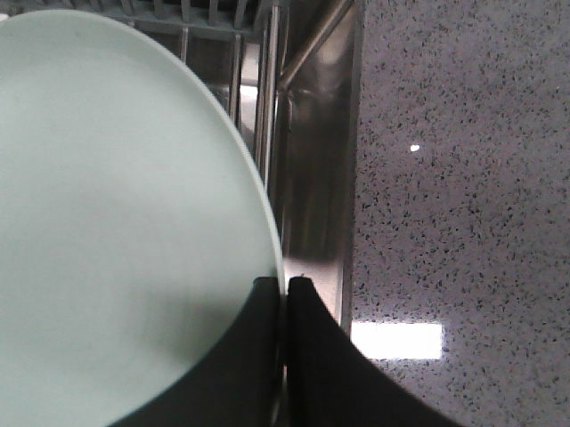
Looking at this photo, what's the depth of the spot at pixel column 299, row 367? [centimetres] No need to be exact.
8
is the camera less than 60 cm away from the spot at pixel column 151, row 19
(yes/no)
yes
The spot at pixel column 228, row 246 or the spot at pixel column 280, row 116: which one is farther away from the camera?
spot at pixel column 280, row 116
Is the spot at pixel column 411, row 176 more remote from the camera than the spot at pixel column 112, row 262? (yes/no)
yes
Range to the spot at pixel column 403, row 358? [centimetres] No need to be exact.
24
